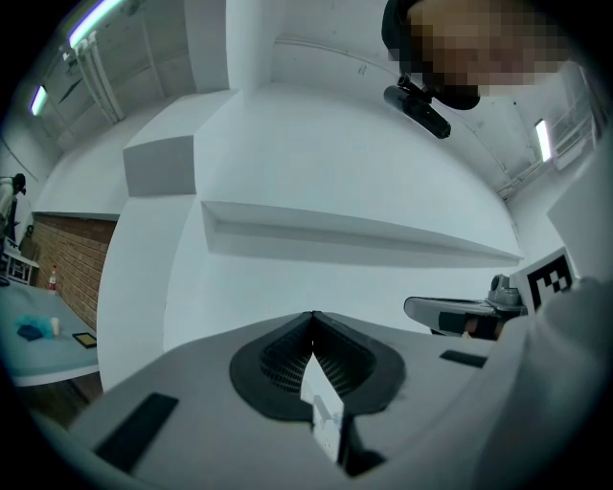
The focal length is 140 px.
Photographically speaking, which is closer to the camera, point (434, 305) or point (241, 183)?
point (434, 305)

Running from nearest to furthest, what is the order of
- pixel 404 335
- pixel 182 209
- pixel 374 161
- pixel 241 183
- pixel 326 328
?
pixel 404 335
pixel 326 328
pixel 182 209
pixel 241 183
pixel 374 161

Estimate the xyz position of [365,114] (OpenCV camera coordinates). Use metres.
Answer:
(0.477, -1.078, 0.929)

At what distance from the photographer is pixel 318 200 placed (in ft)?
1.672

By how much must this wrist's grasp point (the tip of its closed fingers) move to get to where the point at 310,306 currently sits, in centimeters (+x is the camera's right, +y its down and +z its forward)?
(0.1, 19.6, 42.3)

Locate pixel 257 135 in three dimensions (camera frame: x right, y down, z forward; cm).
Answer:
(-25.1, -52.7, 59.2)

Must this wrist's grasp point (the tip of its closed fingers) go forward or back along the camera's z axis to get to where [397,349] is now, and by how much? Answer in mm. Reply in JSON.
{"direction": "back", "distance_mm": 58}

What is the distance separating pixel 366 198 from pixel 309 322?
1.870 feet

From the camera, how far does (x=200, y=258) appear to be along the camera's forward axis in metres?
0.465

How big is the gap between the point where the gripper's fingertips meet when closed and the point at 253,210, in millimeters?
470

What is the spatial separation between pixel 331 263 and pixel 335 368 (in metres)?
0.533

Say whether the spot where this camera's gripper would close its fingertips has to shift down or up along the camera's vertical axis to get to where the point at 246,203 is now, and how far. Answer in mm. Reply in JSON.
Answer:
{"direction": "up", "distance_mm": 186}

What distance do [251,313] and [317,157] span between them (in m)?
0.704

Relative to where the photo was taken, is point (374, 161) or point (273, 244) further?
point (374, 161)

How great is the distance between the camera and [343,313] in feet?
1.783

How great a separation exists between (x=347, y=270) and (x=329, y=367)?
1.791 feet

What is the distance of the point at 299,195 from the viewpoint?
50.2 centimetres

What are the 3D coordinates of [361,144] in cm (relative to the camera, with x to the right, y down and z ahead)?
(30.3, -56.0, 70.9)

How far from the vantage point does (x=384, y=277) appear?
0.631 metres

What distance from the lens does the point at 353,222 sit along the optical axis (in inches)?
21.98

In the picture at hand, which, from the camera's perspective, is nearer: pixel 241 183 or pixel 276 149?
pixel 241 183

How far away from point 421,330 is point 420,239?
48.6 cm

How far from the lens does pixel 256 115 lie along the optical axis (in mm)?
664

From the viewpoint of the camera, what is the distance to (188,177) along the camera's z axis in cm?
37.6

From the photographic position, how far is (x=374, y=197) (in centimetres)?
57.0

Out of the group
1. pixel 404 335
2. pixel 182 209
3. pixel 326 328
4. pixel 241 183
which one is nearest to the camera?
pixel 404 335

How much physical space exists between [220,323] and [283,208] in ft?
1.592
